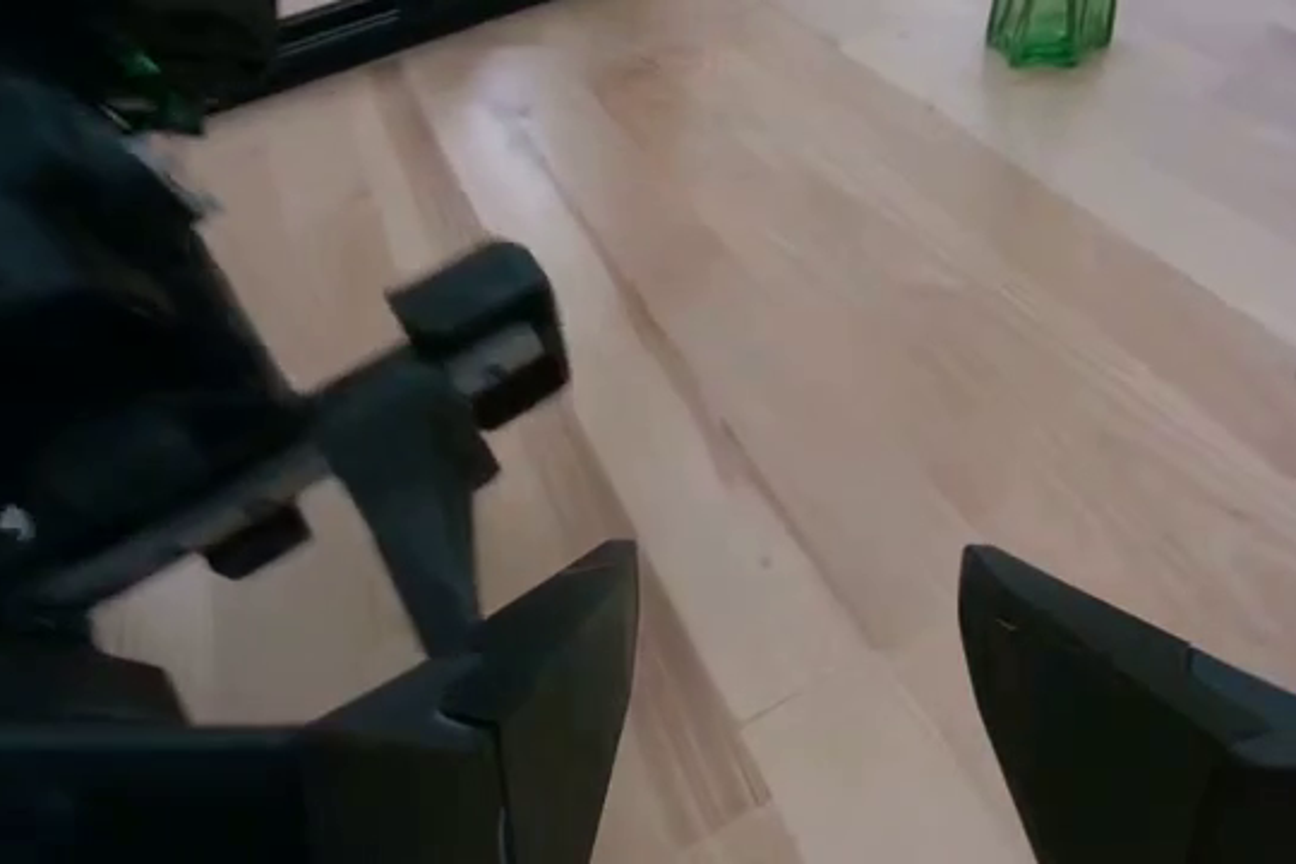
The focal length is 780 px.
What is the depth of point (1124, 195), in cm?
34.0
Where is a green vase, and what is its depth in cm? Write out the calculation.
Location: (1076, 34)
Edges: (987, 33), (1110, 33)
Apparent size = 1110 - 987 = 123 px
Real size: about 6.3 cm
Depth = focal length * real size / apparent size = 780 * 6.3 / 123 = 40.0 cm
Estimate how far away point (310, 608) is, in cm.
25.9
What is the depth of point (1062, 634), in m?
0.078
